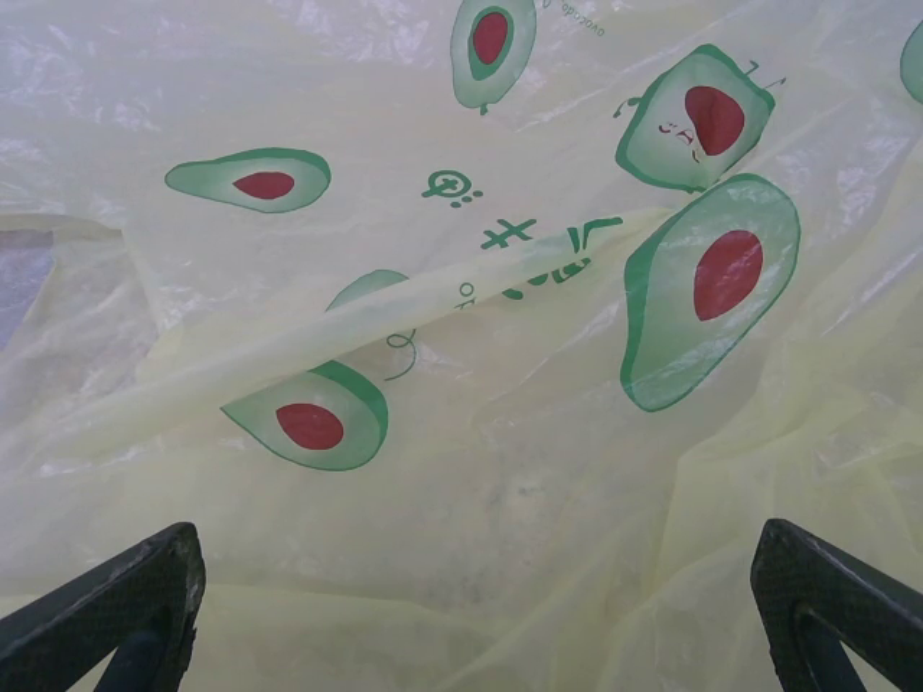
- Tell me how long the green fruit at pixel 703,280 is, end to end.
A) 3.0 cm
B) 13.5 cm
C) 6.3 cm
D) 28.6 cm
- C) 6.3 cm
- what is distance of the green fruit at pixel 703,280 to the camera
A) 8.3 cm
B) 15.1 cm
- B) 15.1 cm
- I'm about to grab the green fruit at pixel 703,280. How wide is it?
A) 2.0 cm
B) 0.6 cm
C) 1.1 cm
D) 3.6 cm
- D) 3.6 cm
